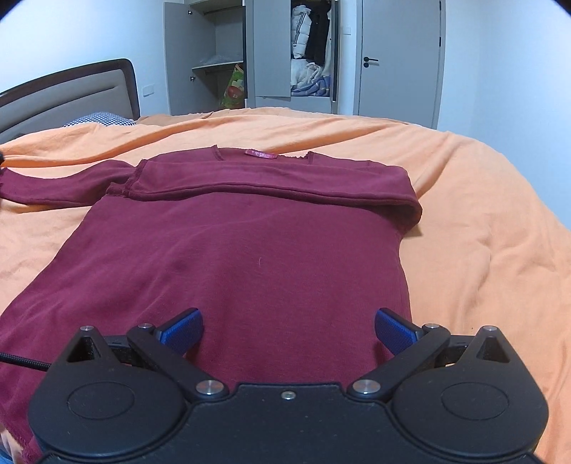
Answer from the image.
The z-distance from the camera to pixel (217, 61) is 256.2 centimetres.
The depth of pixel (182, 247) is 22.2 centimetres.
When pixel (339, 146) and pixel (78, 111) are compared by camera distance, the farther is pixel (78, 111).
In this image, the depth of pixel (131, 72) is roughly 153.5 centimetres.
